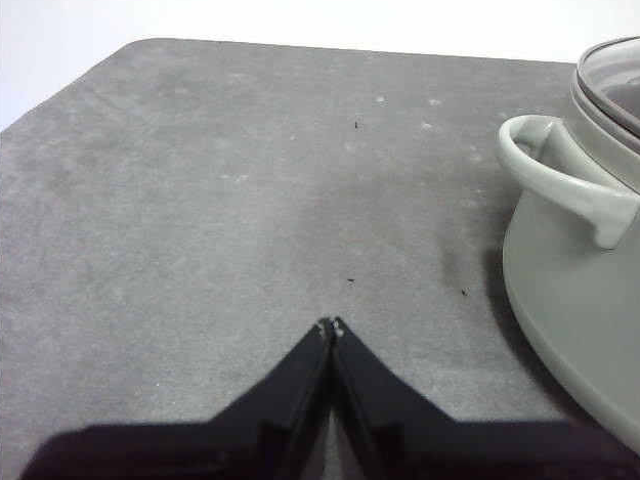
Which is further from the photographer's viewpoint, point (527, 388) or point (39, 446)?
point (527, 388)

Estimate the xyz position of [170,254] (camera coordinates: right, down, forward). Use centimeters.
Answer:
(-10.0, 1.0, 31.5)

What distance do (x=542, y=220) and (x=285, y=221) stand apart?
7.33 inches

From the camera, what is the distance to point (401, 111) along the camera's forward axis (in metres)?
0.53

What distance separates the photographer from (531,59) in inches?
28.44

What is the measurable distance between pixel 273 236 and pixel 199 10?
512 mm

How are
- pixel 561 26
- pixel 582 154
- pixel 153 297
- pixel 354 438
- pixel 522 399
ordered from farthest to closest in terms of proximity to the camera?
1. pixel 561 26
2. pixel 153 297
3. pixel 522 399
4. pixel 582 154
5. pixel 354 438

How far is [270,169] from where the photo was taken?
41.2 centimetres

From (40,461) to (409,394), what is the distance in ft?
0.20

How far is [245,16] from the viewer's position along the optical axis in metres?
0.70

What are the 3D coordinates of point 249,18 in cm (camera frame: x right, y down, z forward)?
(-10.5, -33.0, 69.8)

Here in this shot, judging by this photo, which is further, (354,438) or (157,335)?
(157,335)

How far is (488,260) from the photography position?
323 mm

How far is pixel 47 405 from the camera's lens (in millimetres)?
225

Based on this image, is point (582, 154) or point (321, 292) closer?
point (582, 154)

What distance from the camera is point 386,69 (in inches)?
25.43

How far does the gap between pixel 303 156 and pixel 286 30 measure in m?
0.36

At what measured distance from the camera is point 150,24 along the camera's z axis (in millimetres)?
705

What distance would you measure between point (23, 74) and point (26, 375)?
0.68 m

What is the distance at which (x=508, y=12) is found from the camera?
2.249 feet

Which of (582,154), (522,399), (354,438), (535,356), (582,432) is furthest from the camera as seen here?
(535,356)

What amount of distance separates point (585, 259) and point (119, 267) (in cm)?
26.3

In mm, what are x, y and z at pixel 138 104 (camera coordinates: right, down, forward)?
(-196, -147, 510)
